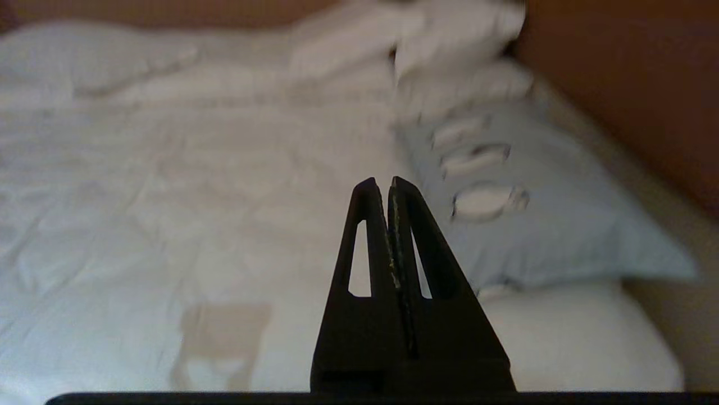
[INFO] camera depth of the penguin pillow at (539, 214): 52.5 centimetres
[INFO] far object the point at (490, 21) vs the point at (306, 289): the point at (490, 21)
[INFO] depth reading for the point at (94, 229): 73.3 centimetres
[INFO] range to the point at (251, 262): 64.7 centimetres
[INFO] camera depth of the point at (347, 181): 82.9 centimetres
